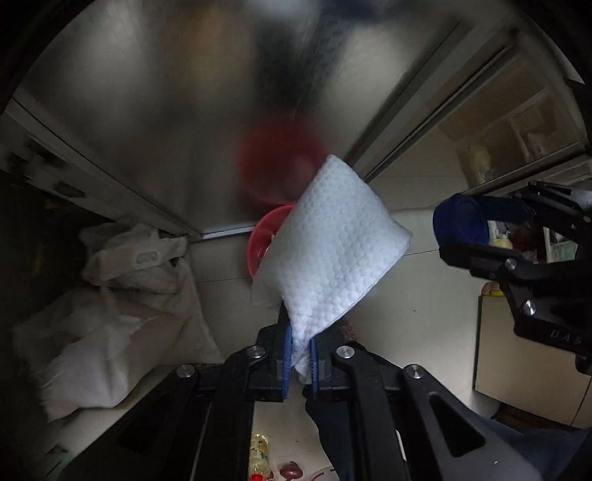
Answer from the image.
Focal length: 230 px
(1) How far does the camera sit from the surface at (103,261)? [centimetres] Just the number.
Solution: 29.1
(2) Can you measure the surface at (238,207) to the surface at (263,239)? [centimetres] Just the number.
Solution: 13.5
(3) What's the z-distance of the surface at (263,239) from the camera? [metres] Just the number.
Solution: 0.546
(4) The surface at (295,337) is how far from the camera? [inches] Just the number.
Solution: 3.8
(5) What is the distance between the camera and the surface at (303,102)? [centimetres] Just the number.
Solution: 16.0
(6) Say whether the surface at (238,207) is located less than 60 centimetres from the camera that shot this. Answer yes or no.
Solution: Yes
